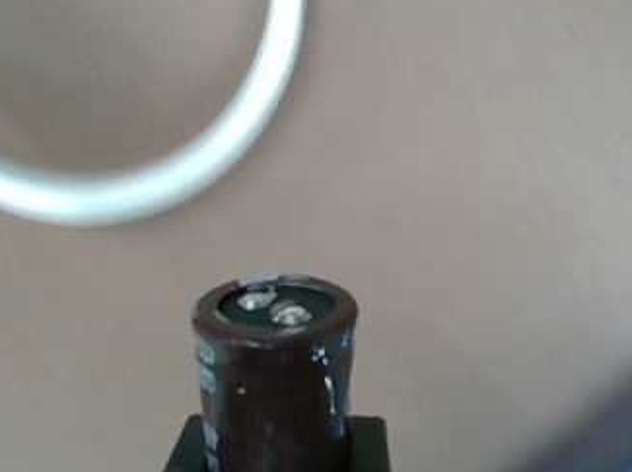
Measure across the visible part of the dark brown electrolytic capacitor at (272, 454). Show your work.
Actual size ≈ 2.4 cm
Edges: (209, 454), (347, 454)
Size in pixels = 347 − 209 = 138 px
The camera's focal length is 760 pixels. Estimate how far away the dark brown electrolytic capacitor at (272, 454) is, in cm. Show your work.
Depth = focal length × actual size / size in pixels = 760 × 2.4 / 138 = 13.2 cm
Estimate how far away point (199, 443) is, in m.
0.15
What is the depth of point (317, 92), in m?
0.28
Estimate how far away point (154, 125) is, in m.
0.28
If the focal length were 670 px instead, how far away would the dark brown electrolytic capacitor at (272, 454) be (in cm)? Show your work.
Depth = focal length × actual size / size in pixels = 670 × 2.4 / 138 = 11.7 cm
